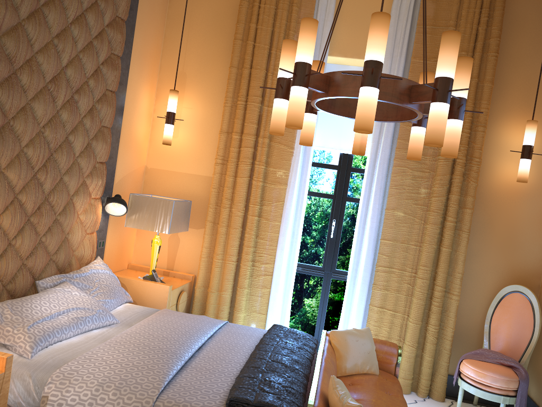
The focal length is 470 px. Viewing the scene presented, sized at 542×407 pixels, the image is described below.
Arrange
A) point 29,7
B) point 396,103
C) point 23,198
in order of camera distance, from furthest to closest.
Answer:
point 23,198, point 29,7, point 396,103

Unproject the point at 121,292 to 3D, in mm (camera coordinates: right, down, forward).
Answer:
(-1197, 635, 3757)

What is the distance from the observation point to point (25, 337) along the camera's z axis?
8.47 ft

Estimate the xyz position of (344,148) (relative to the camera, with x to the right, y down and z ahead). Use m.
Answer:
(0.74, -0.65, 4.72)

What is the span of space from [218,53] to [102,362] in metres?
3.25

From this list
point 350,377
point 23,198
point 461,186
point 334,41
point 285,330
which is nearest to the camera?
point 23,198

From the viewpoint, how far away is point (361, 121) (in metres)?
2.11

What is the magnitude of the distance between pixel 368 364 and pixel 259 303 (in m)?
1.39

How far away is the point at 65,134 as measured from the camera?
3.30m

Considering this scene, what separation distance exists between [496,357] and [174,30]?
426 cm

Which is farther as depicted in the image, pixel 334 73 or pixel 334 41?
pixel 334 41

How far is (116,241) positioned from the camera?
447 cm

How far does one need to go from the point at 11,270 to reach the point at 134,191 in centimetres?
184

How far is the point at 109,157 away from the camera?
4.00 meters

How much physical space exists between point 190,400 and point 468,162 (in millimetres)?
3159

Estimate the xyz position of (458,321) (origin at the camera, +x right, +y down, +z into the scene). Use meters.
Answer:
(1.74, 1.01, 4.36)

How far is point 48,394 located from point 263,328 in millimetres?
2456

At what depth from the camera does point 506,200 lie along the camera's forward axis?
4.27 m

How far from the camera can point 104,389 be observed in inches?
91.6

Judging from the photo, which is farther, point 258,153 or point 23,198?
point 258,153

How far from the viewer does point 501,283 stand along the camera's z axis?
4.29m

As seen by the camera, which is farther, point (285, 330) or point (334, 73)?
point (285, 330)

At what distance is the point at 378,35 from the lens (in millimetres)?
2090
